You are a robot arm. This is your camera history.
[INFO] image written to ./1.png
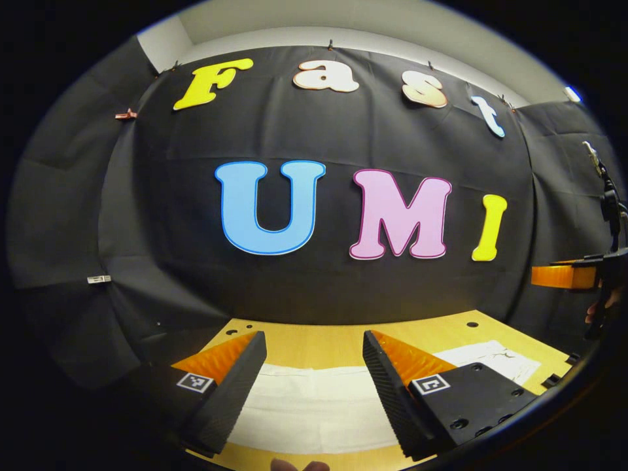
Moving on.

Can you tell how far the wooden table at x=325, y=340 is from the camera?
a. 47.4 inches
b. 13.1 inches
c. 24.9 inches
c. 24.9 inches
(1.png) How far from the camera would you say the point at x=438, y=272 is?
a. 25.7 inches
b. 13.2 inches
a. 25.7 inches
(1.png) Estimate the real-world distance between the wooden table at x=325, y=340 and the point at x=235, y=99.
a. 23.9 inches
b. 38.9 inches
b. 38.9 inches
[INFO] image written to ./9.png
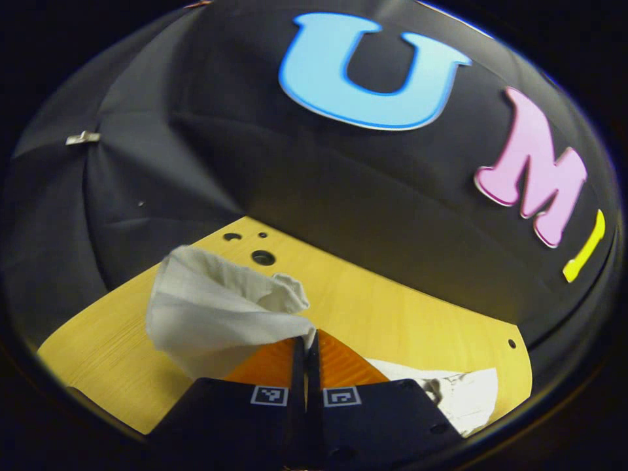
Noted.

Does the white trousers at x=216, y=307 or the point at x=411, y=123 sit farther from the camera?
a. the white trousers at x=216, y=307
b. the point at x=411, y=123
b. the point at x=411, y=123
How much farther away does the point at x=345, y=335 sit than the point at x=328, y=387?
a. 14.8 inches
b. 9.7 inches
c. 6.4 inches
b. 9.7 inches
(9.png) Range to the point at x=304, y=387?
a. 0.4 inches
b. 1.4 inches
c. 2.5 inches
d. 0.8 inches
c. 2.5 inches
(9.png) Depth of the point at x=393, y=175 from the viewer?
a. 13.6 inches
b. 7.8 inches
a. 13.6 inches
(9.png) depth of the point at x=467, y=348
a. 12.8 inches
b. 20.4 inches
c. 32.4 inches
a. 12.8 inches
